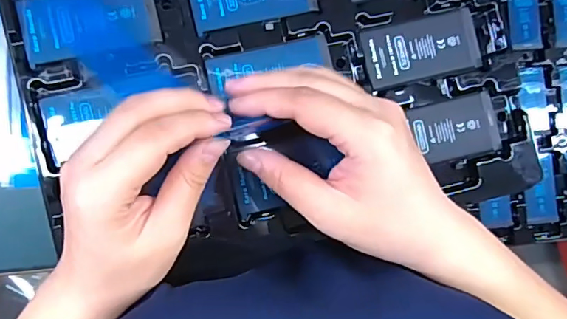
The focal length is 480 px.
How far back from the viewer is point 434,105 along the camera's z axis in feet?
1.143

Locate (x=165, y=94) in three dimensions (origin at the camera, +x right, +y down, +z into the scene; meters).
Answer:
(-0.060, -0.033, 0.234)

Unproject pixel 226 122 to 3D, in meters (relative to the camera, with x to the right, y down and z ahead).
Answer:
(-0.030, -0.019, 0.239)

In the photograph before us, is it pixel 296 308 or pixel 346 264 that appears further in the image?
pixel 346 264

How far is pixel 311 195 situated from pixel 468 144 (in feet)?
0.498

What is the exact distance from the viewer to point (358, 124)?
234mm

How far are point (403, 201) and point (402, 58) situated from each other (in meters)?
0.136

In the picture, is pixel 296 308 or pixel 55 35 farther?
pixel 55 35

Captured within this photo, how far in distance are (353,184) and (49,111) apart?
0.638ft

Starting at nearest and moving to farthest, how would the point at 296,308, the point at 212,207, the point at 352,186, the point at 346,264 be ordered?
1. the point at 296,308
2. the point at 352,186
3. the point at 346,264
4. the point at 212,207

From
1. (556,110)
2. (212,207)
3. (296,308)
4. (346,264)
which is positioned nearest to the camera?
(296,308)

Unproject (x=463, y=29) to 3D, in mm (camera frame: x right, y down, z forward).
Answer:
(128, -94, 352)

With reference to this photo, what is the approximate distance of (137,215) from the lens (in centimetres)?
23.1

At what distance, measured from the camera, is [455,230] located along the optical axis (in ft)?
0.875

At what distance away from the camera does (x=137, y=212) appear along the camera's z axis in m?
0.231

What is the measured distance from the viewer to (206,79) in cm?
31.0

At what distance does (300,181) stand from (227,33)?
0.121m

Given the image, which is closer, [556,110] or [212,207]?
[212,207]

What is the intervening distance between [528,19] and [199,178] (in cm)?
54.1

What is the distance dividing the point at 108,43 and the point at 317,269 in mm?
191

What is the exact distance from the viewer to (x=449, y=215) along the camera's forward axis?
0.271 metres

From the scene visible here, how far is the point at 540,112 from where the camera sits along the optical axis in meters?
0.615

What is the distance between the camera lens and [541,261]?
1.392 m
